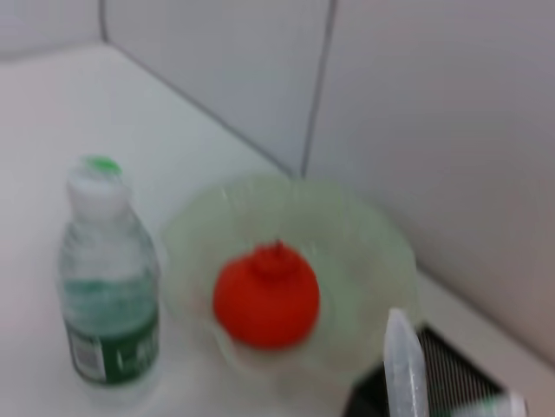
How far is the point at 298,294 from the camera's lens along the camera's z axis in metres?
0.408

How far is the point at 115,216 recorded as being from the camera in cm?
28.7

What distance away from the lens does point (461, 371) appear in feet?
1.040

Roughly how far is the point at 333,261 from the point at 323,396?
13.7cm

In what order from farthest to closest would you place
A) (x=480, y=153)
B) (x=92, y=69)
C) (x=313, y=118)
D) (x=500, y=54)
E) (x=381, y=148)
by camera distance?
(x=92, y=69) > (x=313, y=118) > (x=381, y=148) > (x=480, y=153) > (x=500, y=54)

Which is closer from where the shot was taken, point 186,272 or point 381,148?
point 186,272

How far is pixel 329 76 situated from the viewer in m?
0.515

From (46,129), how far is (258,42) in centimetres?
26.4

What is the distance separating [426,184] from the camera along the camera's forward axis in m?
0.484

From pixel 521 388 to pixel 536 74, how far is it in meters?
0.249

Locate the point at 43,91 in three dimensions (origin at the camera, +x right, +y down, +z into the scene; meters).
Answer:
(-0.302, -0.149, 0.669)

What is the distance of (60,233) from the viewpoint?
19.32 inches

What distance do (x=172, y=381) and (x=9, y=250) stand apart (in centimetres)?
19.8

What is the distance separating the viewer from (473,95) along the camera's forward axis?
41.8 centimetres

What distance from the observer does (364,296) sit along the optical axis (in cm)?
46.2

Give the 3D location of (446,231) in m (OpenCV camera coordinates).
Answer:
(0.151, 0.020, 0.489)

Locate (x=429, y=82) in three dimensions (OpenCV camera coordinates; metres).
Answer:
(0.122, -0.105, 0.440)

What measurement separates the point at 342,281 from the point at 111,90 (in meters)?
0.414

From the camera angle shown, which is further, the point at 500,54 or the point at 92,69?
the point at 92,69

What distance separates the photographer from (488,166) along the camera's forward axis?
0.433 metres

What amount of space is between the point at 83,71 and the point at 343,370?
0.548m

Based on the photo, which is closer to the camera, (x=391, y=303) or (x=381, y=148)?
(x=391, y=303)

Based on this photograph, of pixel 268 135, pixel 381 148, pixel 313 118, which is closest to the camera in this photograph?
pixel 381 148
